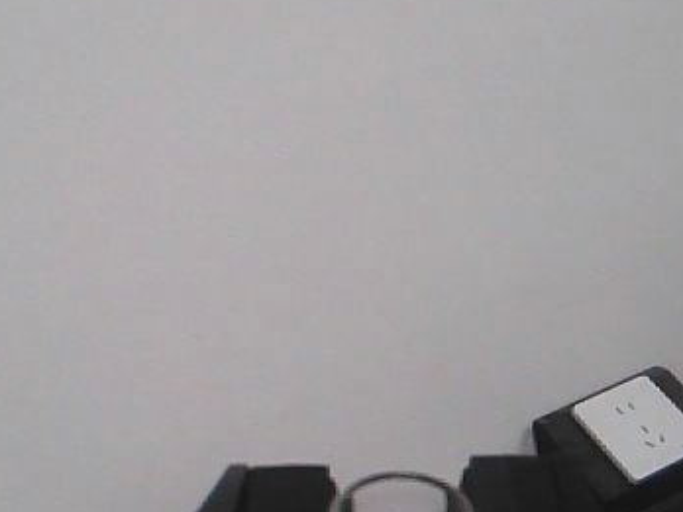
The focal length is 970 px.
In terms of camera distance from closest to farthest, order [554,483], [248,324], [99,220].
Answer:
[554,483]
[99,220]
[248,324]

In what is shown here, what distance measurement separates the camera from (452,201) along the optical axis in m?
0.76

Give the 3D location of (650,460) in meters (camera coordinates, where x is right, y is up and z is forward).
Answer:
(0.254, -0.168, 0.782)

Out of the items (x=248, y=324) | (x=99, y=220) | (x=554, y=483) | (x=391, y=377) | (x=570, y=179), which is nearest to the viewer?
(x=554, y=483)

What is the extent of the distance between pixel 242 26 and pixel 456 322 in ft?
0.93

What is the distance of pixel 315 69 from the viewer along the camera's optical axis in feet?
2.29

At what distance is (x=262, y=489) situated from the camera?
116 millimetres

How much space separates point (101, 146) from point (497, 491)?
56.1cm

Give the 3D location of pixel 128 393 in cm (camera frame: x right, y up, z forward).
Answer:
(-14.4, -9.4, 66.6)

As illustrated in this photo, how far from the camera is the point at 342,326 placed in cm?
73.1

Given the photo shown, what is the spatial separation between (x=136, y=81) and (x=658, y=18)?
45.2cm

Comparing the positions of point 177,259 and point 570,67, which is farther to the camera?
point 570,67

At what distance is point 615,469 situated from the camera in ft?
2.55

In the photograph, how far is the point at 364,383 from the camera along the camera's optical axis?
0.75 m

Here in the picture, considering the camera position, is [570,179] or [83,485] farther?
[570,179]

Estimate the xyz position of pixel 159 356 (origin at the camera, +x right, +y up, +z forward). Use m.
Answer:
(-0.124, -0.069, 0.672)

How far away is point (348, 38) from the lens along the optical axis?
2.312 feet

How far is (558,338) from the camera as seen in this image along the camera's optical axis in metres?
0.82

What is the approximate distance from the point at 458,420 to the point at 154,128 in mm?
340

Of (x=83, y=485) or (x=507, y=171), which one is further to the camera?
(x=507, y=171)

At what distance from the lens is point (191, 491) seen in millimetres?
698

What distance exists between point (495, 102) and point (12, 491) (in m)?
0.45

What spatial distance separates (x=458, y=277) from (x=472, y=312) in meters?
0.03
